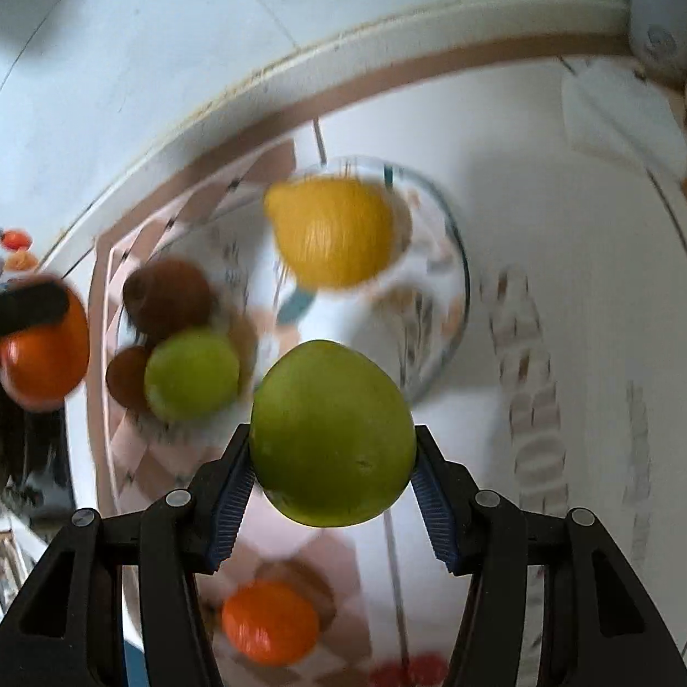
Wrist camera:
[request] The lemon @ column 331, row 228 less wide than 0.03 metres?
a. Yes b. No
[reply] b
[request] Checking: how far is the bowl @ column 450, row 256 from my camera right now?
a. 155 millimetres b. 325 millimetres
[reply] a
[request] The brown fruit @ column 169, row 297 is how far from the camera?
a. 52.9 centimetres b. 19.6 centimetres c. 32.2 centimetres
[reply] b
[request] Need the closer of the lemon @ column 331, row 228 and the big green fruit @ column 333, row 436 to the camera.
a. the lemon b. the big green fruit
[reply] b
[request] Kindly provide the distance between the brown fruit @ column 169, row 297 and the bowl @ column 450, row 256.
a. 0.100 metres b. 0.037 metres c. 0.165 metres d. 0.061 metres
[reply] c
